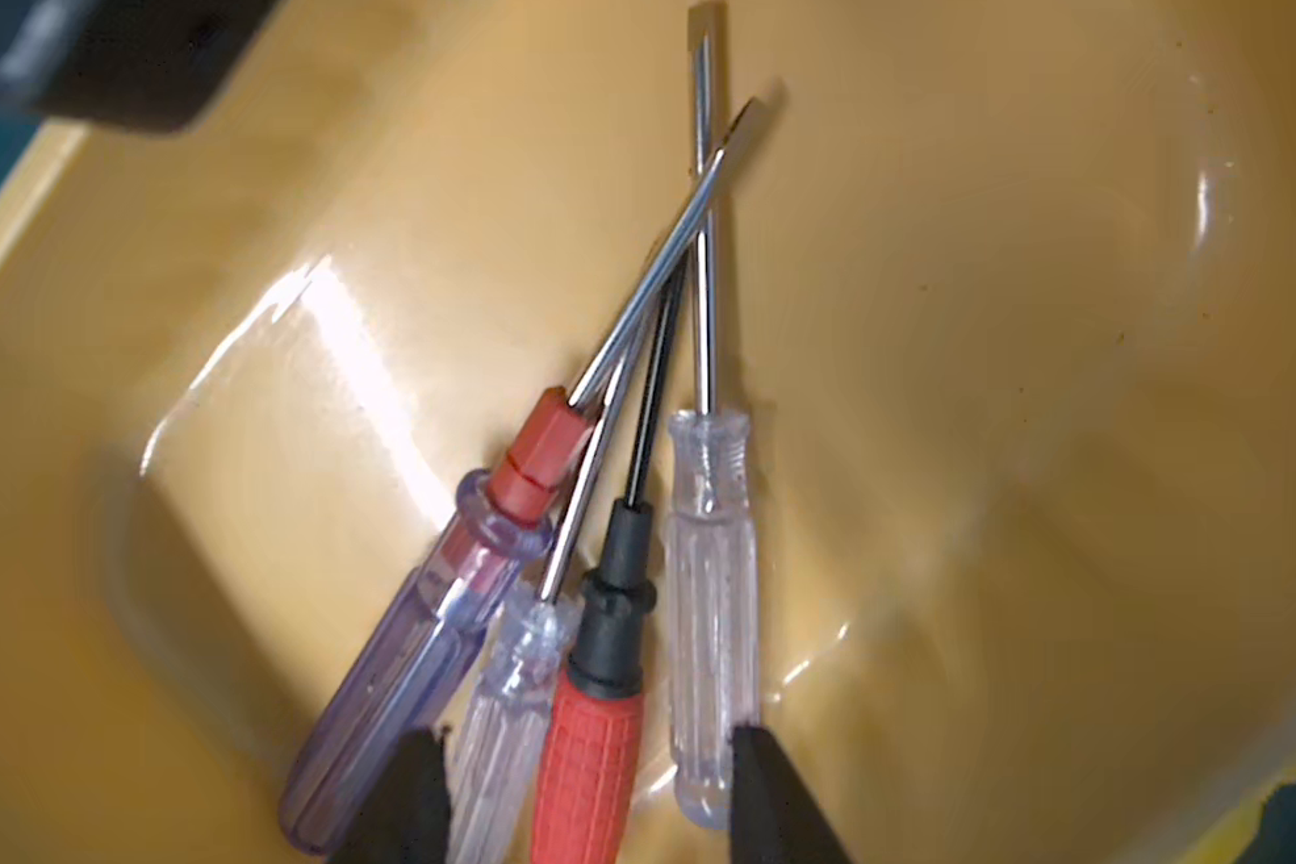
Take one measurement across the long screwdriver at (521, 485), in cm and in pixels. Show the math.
True size ≈ 16.5 cm
Edges: (303, 848), (753, 103)
Size in the image = √((753 - 303)² + (848 - 103)²) = 870 px
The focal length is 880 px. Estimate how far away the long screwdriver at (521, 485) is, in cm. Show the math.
Depth = focal length · true size / size in the image = 880 · 16.5 / 870 = 16.7 cm
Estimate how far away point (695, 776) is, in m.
0.181
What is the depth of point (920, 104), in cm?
16.2
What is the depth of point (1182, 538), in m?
0.139
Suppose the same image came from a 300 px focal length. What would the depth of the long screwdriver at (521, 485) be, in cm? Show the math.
Depth = focal length · true size / size in the image = 300 · 16.5 / 870 = 5.7 cm
